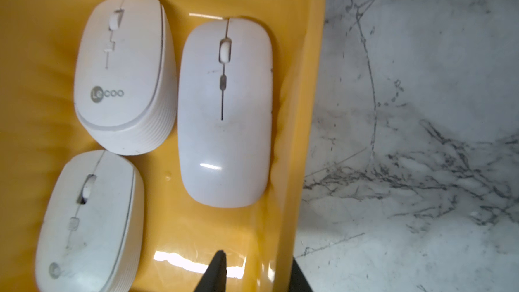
Operator: Given the gripper's current pointing direction, how far ahead of the fingertips is the yellow plastic box at pixel (26, 73), in centimetres? No need to be exact. Tell me briefly.
Robot: Around 6 centimetres to go.
Operator: distance left right from fingers to the yellow plastic box at pixel (26, 73), in centimetres? No need to be exact. Tell me briefly.
Robot: My estimate is 14 centimetres to the left.
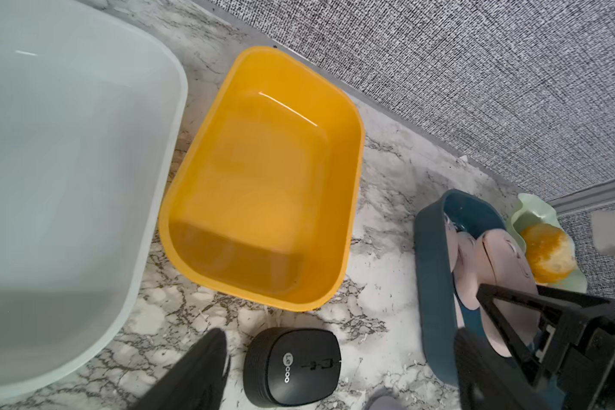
Operator: Given the gripper's current pointing direction, how far ahead of the fingertips is the white box at pixel (48, 139), in centimetres? No need to be exact. Tell me briefly.
Robot: Around 16 centimetres to go.
Operator: distance left right from fingers to the white box at pixel (48, 139), in centimetres? No need to be exact. Tell me briefly.
Robot: My estimate is 23 centimetres to the left.
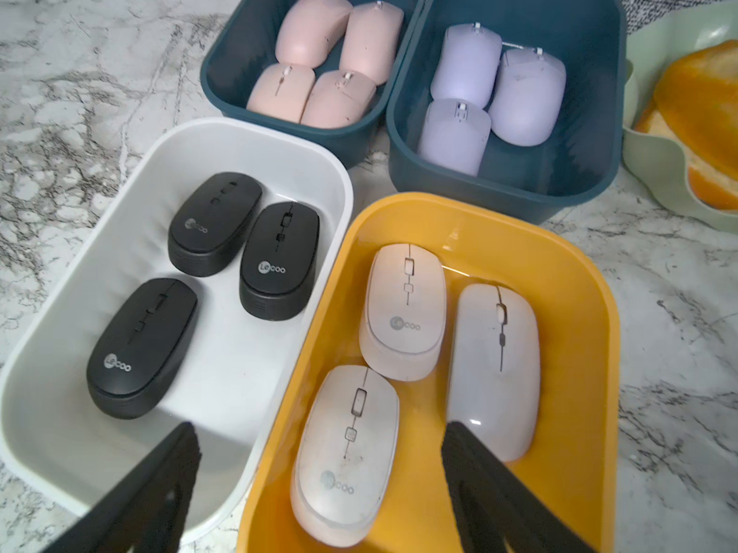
Operator: Given the gripper's current pointing direction, how far ahead of the fingertips is the yellow box at pixel (586, 296), in centimetres? No need to be exact. Tell me briefly.
Robot: Around 10 centimetres to go.
Operator: distance left right from fingers to the yellow box at pixel (586, 296), in centimetres? No need to be exact. Tell me briefly.
Robot: My estimate is 16 centimetres to the right.
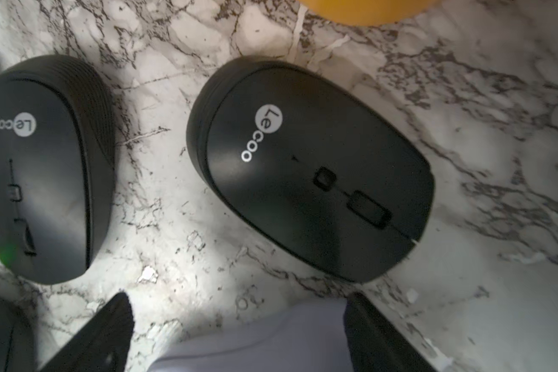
Operator: Given the gripper's current pointing direction, how far ahead of the fingertips is the black mouse at pixel (311, 172), in centimetres? No need to be exact. Tell me briefly.
Robot: Around 2 centimetres to go.
Operator: distance left right from fingers to the black mouse at pixel (311, 172), in centimetres? No need to be exact. Tell me briefly.
Robot: My estimate is 2 centimetres to the right.
